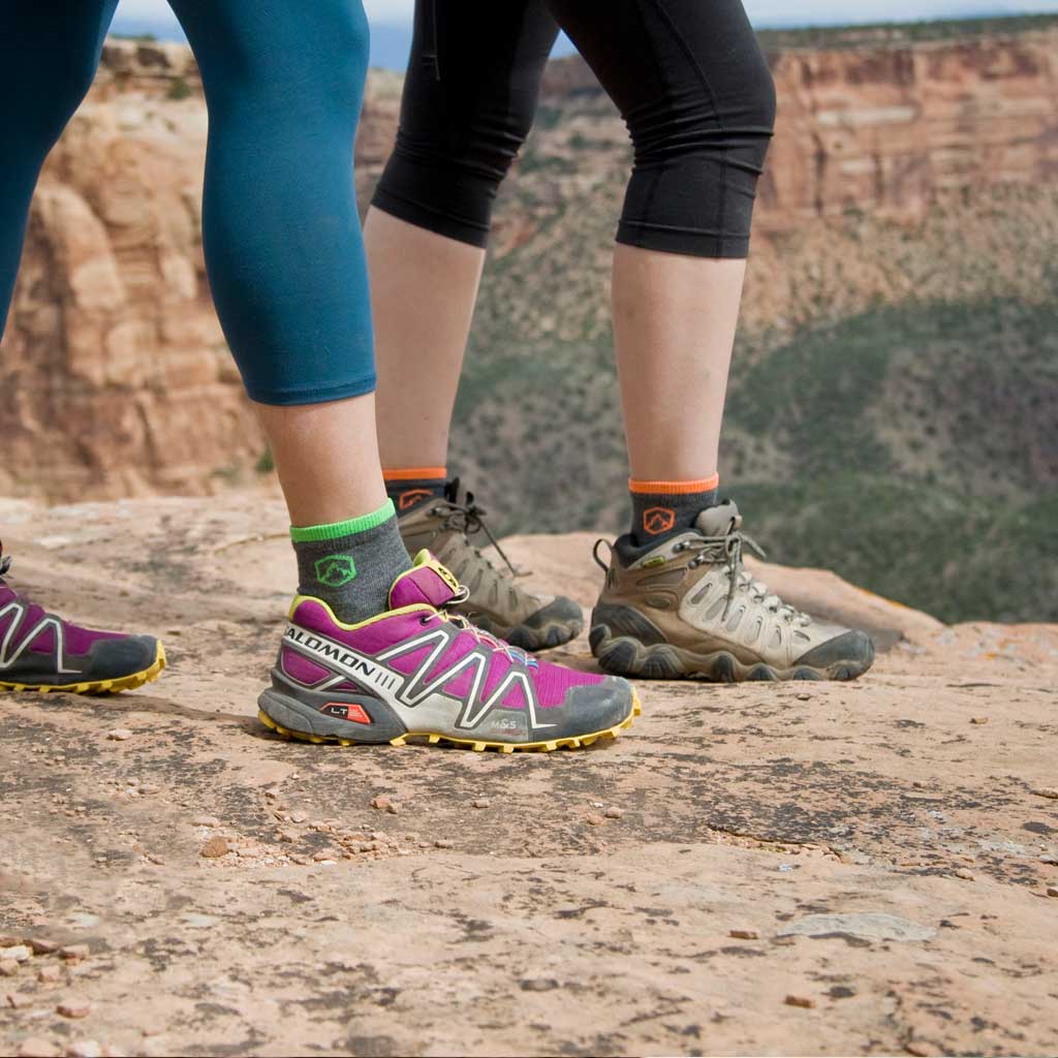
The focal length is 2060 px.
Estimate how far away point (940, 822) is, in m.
1.454
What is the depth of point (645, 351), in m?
1.822
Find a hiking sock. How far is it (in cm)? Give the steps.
Pixel: (351, 563)
Edge pixels: (298, 588), (402, 540)
Apparent span = sqrt((402 - 298)**2 + (588 - 540)**2) = 115 px
Actual span ~ 8.6 cm
Depth = focal length * actual span / apparent span = 2060 * 8.6 / 115 = 154.1 cm
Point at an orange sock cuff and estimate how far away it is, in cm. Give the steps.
Pixel: (674, 486)
Edge pixels: (628, 488), (718, 485)
Apparent span = sqrt((718 - 628)**2 + (488 - 485)**2) = 90 px
Actual span ~ 8.2 cm
Depth = focal length * actual span / apparent span = 2060 * 8.2 / 90 = 187.7 cm
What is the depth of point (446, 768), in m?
1.525
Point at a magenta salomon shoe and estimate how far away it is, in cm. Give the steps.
Pixel: (430, 678)
Edge pixels: (280, 659), (635, 707)
Apparent span = sqrt((635 - 280)**2 + (707 - 659)**2) = 358 px
Actual span ~ 27.2 cm
Depth = focal length * actual span / apparent span = 2060 * 27.2 / 358 = 156.5 cm
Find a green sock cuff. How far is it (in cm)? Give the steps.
Pixel: (344, 526)
Edge pixels: (291, 538), (396, 512)
Apparent span = sqrt((396 - 291)**2 + (538 - 512)**2) = 108 px
Actual span ~ 8.0 cm
Depth = focal length * actual span / apparent span = 2060 * 8.0 / 108 = 152.6 cm
